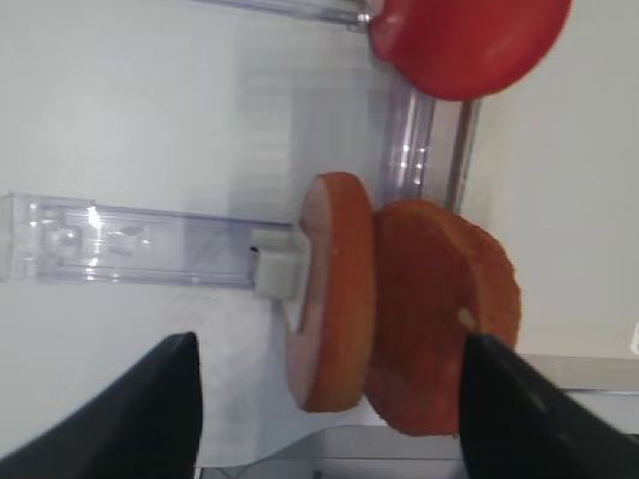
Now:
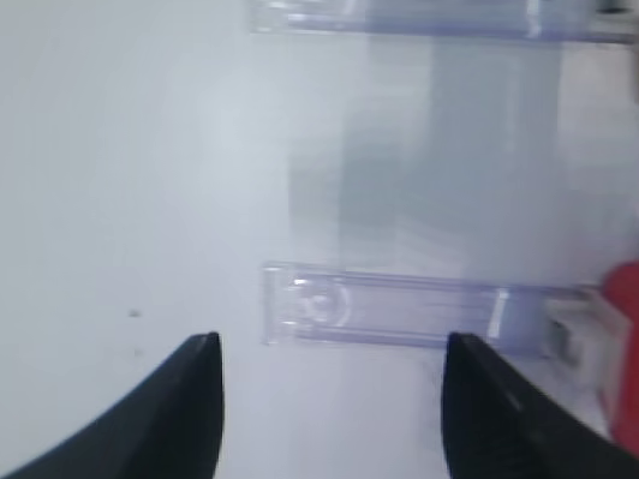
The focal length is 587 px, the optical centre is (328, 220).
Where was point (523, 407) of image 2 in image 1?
on the gripper
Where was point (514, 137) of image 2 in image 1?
out of view
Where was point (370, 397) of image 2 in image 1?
[140, 68]
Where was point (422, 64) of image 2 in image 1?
out of view
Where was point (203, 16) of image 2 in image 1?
out of view
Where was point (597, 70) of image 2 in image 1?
out of view
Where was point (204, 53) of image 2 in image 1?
out of view
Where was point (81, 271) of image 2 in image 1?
out of view
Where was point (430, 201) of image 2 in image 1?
out of view
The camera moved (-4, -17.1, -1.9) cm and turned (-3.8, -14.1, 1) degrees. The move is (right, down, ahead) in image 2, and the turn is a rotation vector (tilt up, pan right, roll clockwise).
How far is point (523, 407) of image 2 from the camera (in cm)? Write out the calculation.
Same point in image 1: it moves with the camera, so can't triangulate
Estimated depth: about 8.7 cm
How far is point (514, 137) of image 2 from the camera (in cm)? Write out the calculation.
Same point in image 1: out of view, so can't triangulate
Estimated depth: about 25.4 cm
